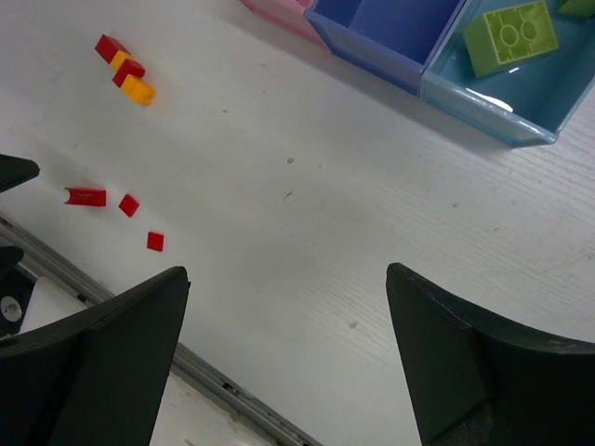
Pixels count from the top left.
**Toward which side edge of the image should the green brick at column 505, row 37 be moved to line up with the gripper?**
Left.

**If the green brick at column 505, row 37 is your reference, is the light cyan bin at column 523, row 104 up or down in this image?**
Down.

**Horizontally speaking, does the light cyan bin at column 523, row 104 need to move left or right to be in the middle of the image?**
Left.

**Looking at this image, if the gripper moves 6.6 centimetres forward, will the fingertips travel beyond the green brick at column 505, row 37? True or false?**
False.

**Would a 6 centimetres advance of the gripper push its fingertips past the spot where they're even with the light cyan bin at column 523, row 104? True or false?**
False.

